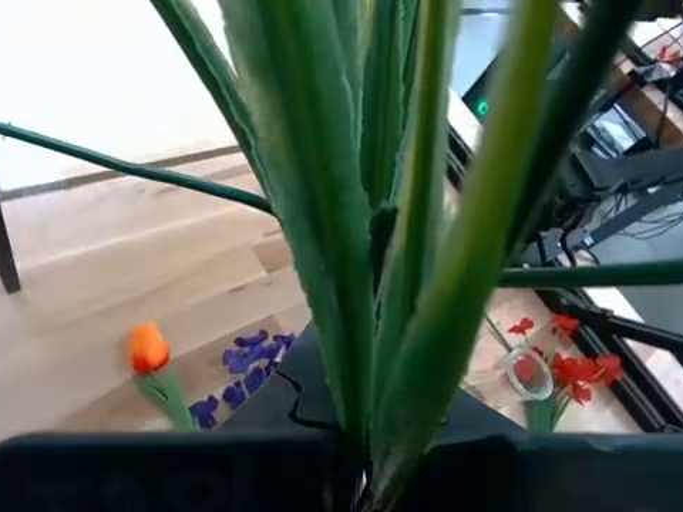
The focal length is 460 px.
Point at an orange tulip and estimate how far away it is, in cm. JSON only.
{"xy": [148, 346], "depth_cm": 40.7}
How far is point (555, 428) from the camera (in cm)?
56.8
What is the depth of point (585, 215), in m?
0.61
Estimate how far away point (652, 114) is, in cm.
135.4
